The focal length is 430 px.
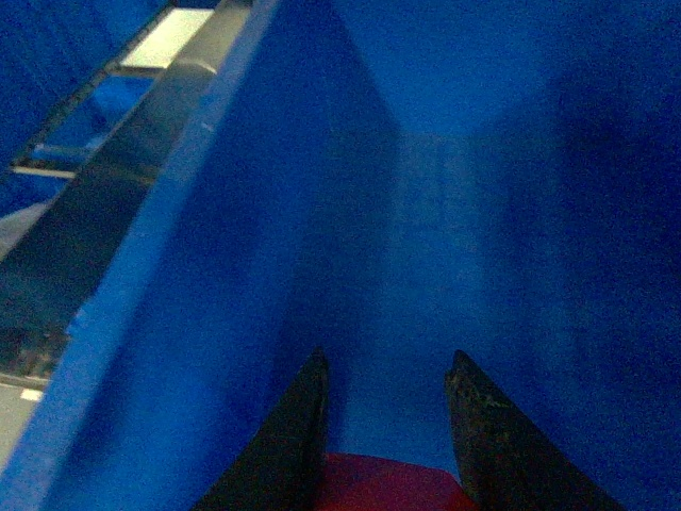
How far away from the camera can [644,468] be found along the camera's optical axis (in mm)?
264

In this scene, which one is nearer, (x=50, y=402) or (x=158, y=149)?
(x=50, y=402)

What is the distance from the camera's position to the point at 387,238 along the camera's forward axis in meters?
0.377

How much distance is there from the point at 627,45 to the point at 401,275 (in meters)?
0.274

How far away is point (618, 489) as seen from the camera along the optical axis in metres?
0.258

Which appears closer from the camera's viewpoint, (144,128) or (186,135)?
(186,135)

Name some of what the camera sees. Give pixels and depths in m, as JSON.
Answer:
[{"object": "red block", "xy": [384, 484], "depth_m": 0.071}]

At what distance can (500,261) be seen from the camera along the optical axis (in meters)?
0.355

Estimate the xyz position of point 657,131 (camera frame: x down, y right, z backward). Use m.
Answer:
(-0.123, 0.287, -0.388)

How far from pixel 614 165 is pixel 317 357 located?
43.2 centimetres

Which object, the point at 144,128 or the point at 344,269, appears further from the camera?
the point at 144,128

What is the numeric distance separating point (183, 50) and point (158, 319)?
1.548 ft

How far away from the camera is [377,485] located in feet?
0.232

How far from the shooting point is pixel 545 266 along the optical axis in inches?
13.80

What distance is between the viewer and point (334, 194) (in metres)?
0.409

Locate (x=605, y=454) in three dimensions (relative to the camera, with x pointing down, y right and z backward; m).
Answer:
(0.122, 0.166, -0.270)

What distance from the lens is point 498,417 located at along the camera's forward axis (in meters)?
0.075

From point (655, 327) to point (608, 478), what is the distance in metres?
0.122
